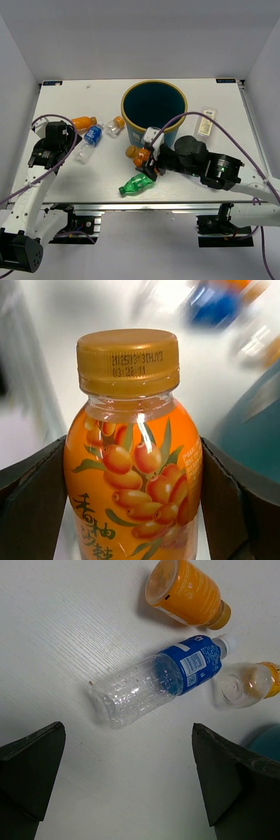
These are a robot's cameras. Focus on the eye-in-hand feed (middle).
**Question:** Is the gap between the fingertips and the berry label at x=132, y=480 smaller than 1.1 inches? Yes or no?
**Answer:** No.

